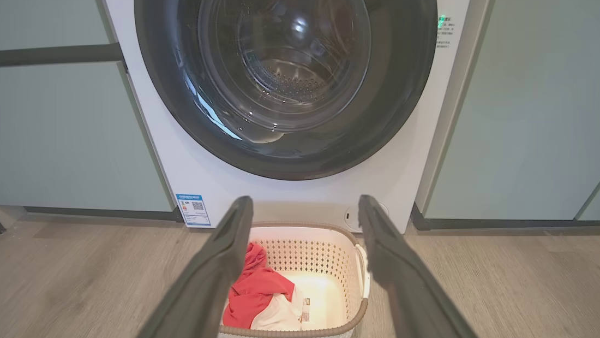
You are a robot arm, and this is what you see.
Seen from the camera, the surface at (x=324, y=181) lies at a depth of 63 centimetres.
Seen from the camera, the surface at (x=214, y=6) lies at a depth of 46 centimetres.
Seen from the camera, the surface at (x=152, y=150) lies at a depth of 63 centimetres.
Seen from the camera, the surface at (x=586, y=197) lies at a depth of 61 centimetres.
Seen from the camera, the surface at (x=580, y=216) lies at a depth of 65 centimetres.
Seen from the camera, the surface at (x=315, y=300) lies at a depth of 59 centimetres.
